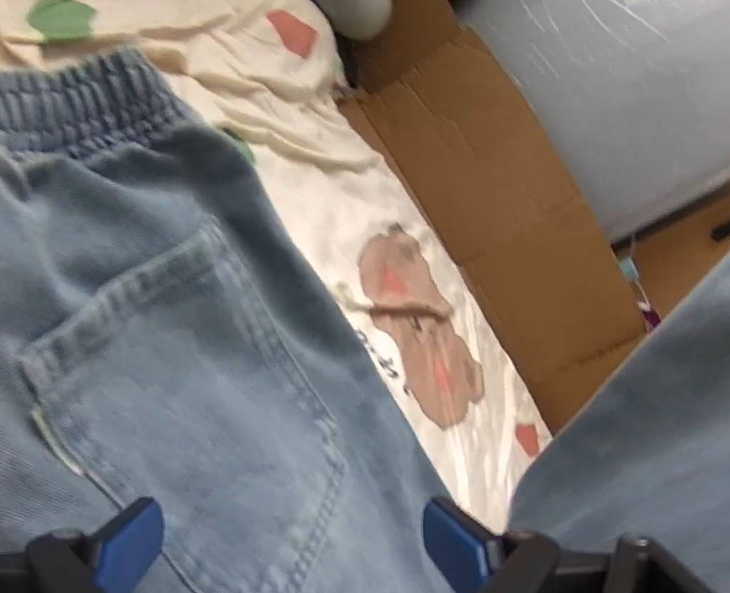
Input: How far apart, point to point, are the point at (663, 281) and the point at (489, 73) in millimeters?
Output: It comes to 565 mm.
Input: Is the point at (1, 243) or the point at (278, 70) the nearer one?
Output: The point at (1, 243), it seems.
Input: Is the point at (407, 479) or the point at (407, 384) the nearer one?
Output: The point at (407, 479), it seems.
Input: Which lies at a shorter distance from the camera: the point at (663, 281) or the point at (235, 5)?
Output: The point at (235, 5) is nearer the lens.
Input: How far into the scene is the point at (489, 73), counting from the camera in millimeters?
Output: 733 mm from the camera.
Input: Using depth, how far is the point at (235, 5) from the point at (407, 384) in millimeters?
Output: approx 408 mm
